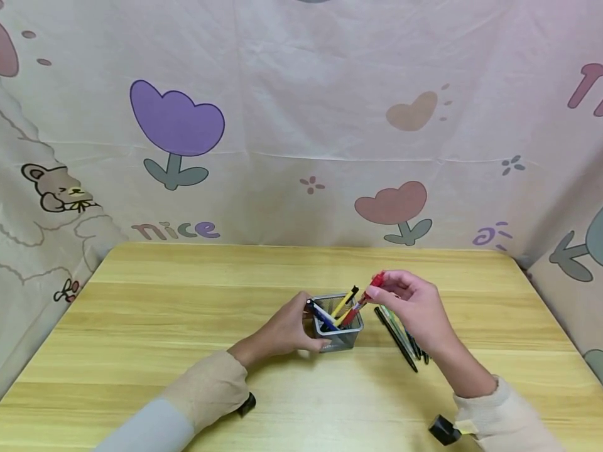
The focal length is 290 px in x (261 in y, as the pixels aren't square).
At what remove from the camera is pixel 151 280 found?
0.648 m

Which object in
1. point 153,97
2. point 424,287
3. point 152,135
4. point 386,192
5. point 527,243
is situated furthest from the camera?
point 527,243

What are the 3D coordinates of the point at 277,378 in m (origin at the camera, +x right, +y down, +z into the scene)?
(-0.042, 0.292, 0.504)

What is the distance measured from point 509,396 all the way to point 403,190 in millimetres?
392

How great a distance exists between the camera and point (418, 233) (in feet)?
2.292

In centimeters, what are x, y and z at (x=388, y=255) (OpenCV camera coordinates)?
(21.8, 8.3, 72.8)

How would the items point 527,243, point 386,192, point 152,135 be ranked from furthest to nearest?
point 527,243 → point 386,192 → point 152,135

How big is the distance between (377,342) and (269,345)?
219 mm

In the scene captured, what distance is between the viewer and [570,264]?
1.835 feet

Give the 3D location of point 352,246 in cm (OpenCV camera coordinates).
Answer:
(13.3, 5.8, 75.1)

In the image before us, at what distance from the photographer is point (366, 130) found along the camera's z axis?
1.568 ft

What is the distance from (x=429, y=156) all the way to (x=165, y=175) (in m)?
0.495

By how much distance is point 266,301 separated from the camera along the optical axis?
61.4 cm

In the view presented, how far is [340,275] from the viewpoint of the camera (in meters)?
0.674

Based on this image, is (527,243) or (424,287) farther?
(527,243)

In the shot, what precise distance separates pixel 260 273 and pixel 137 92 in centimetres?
44.4

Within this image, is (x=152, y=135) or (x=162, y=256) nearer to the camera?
(x=152, y=135)

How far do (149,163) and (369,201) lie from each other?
438 mm

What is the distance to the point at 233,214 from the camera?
646mm

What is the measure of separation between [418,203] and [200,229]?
1.641 ft

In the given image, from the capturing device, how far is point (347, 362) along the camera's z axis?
1.712ft

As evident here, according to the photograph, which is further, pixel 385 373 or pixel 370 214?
pixel 370 214

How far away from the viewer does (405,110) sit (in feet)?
1.485
